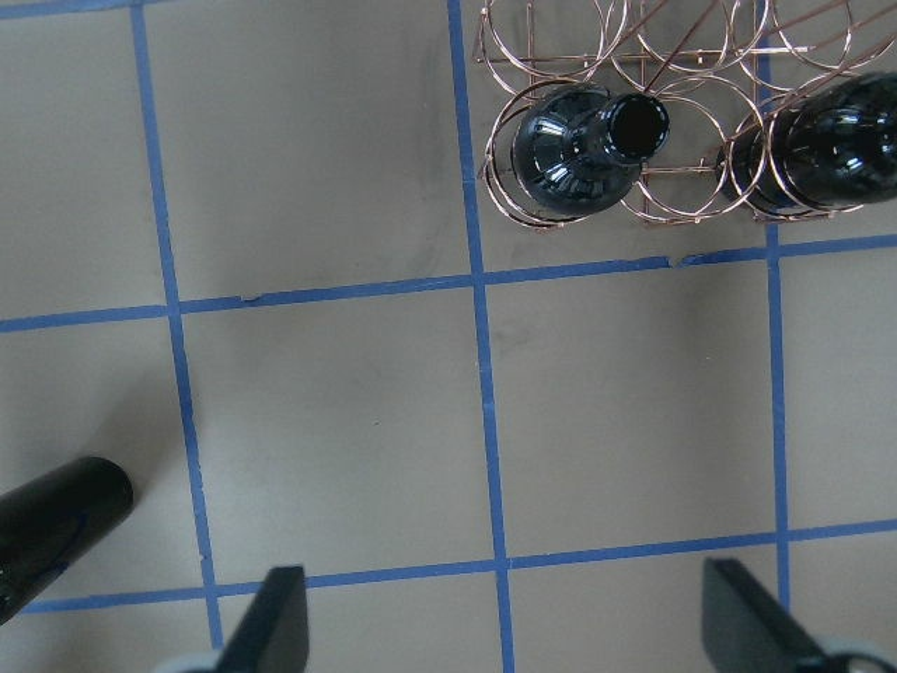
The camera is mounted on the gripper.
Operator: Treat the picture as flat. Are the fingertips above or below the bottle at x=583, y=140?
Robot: The fingertips appear below the bottle at x=583, y=140 in the picture.
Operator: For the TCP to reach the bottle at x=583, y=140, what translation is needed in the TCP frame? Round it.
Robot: About 5 cm to the right, 13 cm up and 16 cm forward.
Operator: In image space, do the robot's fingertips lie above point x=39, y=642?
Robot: Yes.
